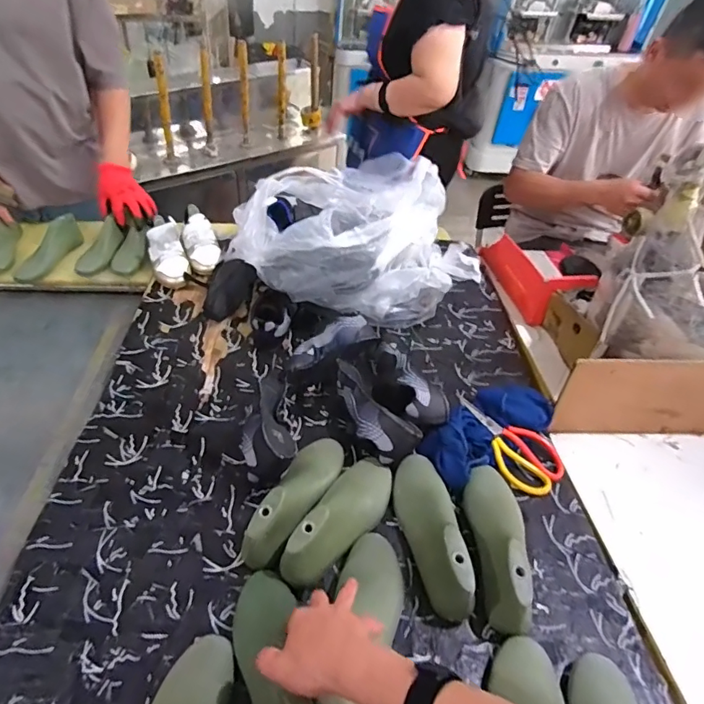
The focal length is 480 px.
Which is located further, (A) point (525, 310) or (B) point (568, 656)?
(A) point (525, 310)

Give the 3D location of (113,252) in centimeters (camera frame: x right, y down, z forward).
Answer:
(-57.1, -23.8, 106.4)

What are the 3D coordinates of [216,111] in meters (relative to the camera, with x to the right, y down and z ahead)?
(-0.550, -0.976, 1.792)

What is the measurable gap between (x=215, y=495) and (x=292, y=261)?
1.408ft

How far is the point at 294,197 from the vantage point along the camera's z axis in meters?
1.062

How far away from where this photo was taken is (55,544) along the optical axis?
636mm

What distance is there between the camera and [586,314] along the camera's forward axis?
947mm

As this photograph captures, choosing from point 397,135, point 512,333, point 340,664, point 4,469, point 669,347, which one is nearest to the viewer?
point 340,664

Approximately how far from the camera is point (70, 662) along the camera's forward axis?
1.824 ft

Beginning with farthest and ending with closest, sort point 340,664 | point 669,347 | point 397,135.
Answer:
point 397,135
point 669,347
point 340,664

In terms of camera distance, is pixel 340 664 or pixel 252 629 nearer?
pixel 340 664

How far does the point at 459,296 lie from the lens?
1.090 m

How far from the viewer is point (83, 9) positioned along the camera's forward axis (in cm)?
94.7

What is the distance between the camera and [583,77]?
1.209 meters

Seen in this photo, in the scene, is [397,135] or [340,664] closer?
[340,664]

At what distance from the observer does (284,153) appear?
6.023 feet

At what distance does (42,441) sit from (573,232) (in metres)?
1.456

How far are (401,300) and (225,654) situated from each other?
2.036 ft

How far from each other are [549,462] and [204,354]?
0.619 metres

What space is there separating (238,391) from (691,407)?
0.757m

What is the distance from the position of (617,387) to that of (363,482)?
435mm

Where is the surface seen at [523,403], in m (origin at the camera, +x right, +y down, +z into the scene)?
(0.274, 0.079, 0.832)

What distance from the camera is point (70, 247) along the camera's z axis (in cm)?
105.1
